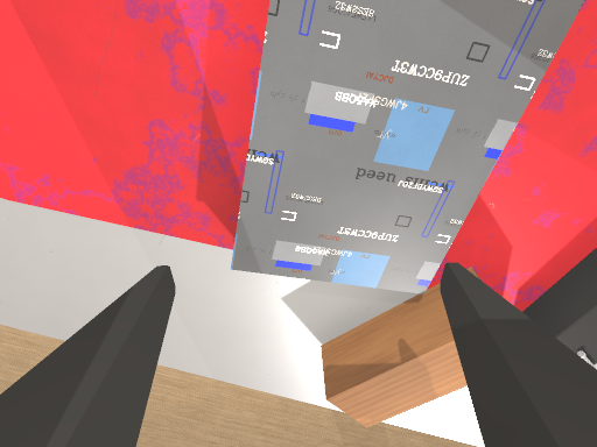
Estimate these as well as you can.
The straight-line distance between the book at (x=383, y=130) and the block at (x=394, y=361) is 15.6cm.
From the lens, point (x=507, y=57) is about 16.8cm away.
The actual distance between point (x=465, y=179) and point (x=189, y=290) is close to 18.9cm.
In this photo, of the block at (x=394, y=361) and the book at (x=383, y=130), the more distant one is the block.
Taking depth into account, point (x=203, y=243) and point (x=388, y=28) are 16.2cm apart.
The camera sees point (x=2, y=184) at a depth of 22.2cm.
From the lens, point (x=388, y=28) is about 16.0cm away.
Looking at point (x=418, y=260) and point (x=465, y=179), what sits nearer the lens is point (x=465, y=179).
